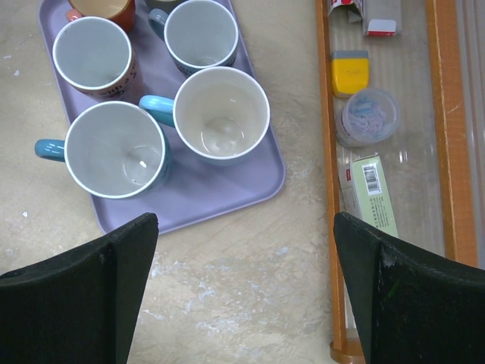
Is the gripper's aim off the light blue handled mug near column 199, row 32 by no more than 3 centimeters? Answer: no
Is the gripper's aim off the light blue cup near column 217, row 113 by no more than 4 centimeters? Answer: no
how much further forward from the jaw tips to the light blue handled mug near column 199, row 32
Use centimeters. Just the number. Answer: 23
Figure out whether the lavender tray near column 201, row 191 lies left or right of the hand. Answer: left
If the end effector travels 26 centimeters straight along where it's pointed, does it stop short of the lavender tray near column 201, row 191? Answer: no
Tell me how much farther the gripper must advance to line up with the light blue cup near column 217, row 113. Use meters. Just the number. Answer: 0.19
